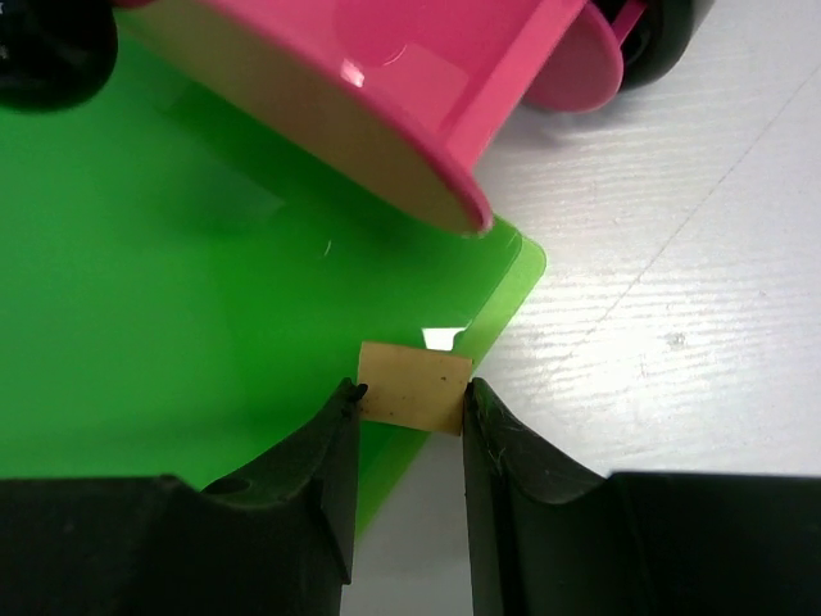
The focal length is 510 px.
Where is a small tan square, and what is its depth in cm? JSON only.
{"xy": [412, 385], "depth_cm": 13.5}
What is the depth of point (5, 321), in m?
0.177
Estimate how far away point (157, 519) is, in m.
0.035
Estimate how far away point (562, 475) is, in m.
0.078
